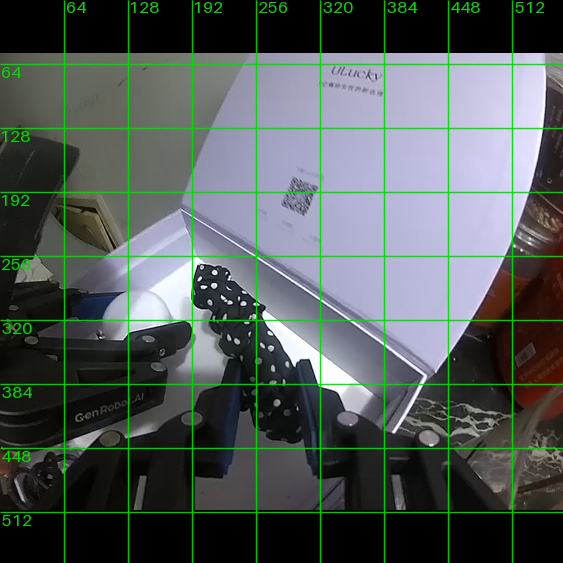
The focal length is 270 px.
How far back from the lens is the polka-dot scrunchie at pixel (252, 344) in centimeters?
11.9 cm.
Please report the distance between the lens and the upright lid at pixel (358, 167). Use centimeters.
13.3 cm.
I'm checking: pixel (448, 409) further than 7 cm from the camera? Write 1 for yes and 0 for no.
1
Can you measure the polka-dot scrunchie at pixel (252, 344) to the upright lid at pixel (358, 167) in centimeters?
10.5 cm.
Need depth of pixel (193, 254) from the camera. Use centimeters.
25.1 cm.
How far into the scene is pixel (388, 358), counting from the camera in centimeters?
13.0 cm.
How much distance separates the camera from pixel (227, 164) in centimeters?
18.5 cm.
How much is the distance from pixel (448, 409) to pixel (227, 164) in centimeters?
24.1 cm.
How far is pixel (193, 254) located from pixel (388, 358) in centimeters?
19.7 cm.
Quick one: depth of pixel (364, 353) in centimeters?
14.6 cm.
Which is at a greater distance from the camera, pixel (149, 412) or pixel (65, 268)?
Pixel (65, 268).
